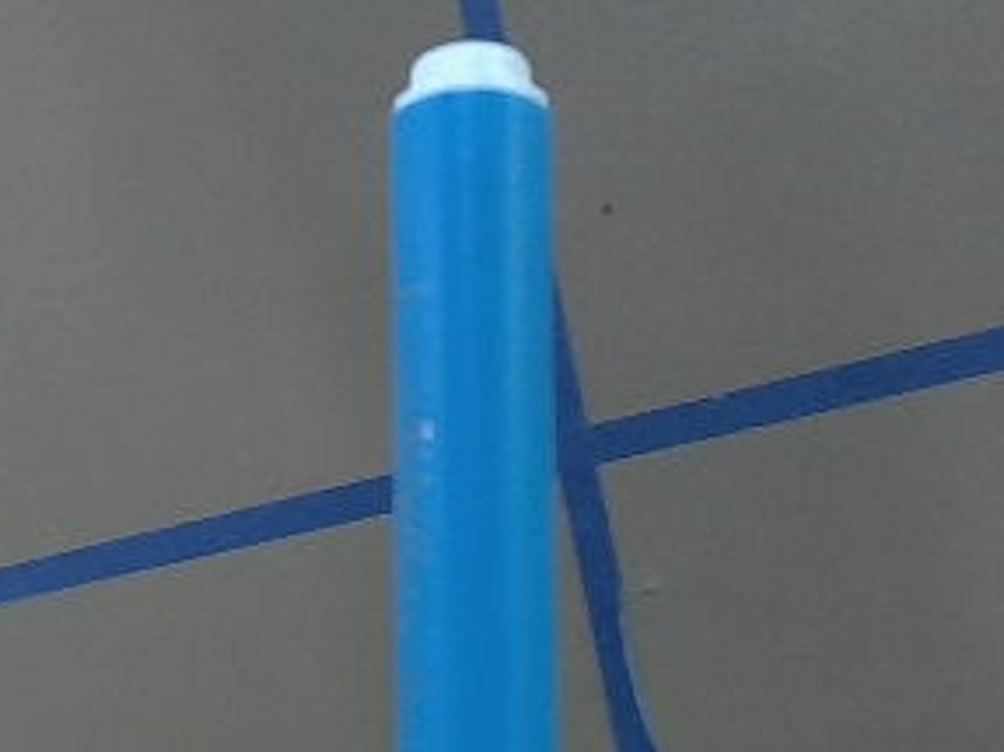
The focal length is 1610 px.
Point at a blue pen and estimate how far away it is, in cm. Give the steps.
Pixel: (470, 131)
Endpoints: (400, 663), (554, 662)
Span in pixels = √((554 − 400)² + (663 − 662)²) = 154 px
Real span ≈ 1.4 cm
Distance = focal length × real span ÷ span in pixels = 1610 × 1.4 ÷ 154 = 14.6 cm
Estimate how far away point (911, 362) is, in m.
0.382
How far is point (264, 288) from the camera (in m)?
0.433
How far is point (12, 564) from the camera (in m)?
0.455
